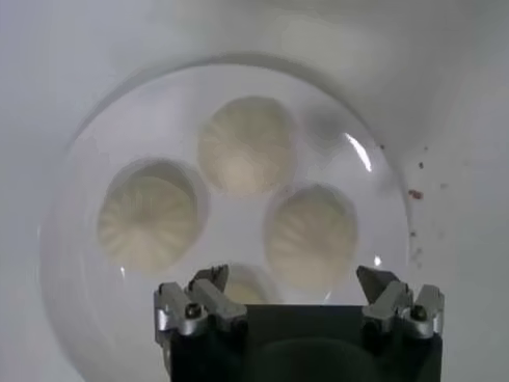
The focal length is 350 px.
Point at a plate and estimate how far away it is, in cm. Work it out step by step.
Location: (143, 130)
Edge pixels: (40, 274), (377, 146)
Span in the image = √((377 − 40)² + (274 − 146)²) = 360 px
Physical span ≈ 30.0 cm
Depth = focal length × physical span / span in the image = 350 × 30.0 / 360 = 29.2 cm
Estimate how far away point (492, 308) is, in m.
0.347
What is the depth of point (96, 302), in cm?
29.1
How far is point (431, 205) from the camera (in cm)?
33.8
